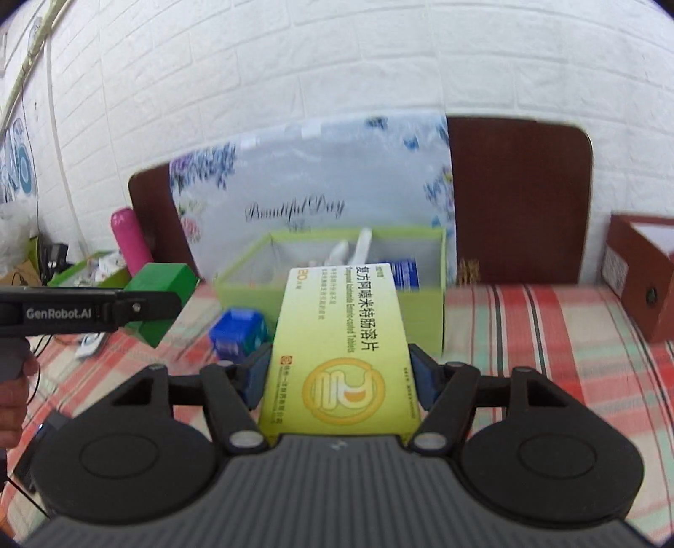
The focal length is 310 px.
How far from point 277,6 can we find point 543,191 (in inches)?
18.82

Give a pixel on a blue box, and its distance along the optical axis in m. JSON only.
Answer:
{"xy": [238, 337], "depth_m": 0.332}

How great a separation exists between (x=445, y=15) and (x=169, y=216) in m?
0.603

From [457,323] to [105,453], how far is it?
38.4cm

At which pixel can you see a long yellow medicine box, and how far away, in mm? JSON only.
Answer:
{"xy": [341, 342], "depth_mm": 123}

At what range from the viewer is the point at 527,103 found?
12.74 inches

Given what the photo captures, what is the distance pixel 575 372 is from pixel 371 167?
0.365 metres

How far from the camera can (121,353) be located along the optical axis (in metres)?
0.414

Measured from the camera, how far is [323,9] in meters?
0.335

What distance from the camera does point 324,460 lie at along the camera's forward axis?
2.01 inches

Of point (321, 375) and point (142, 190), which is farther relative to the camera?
point (142, 190)

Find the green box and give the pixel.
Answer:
(162,280)

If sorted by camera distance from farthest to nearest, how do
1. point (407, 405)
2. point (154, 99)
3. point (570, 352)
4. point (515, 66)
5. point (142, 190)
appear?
point (142, 190) > point (154, 99) > point (515, 66) > point (570, 352) > point (407, 405)

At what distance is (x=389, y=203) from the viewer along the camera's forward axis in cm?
42.9

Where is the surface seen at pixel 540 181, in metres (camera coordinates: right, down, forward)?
(0.275, -0.123, 0.348)

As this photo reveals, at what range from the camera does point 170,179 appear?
521mm

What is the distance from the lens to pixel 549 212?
0.360 meters

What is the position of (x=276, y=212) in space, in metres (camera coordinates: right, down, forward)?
(-0.097, -0.096, 0.488)

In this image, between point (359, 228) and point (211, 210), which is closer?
point (359, 228)

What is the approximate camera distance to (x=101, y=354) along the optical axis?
1.354ft
